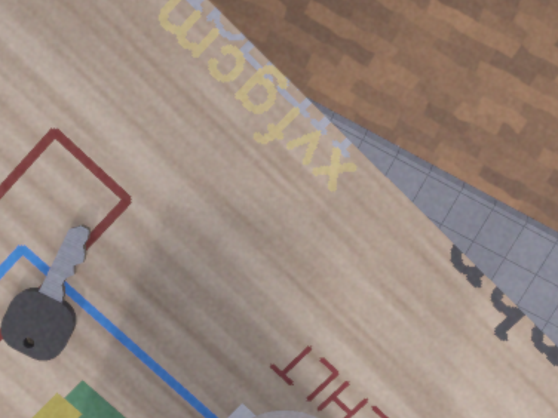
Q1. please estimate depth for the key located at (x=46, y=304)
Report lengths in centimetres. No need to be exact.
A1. 23 cm

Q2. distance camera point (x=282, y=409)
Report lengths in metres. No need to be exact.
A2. 0.24 m

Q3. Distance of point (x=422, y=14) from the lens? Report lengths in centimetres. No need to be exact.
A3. 83 cm

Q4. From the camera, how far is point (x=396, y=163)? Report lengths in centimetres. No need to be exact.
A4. 22 cm

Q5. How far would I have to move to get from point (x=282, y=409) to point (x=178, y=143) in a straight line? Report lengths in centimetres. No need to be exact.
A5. 10 cm

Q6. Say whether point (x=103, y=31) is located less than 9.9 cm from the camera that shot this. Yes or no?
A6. no

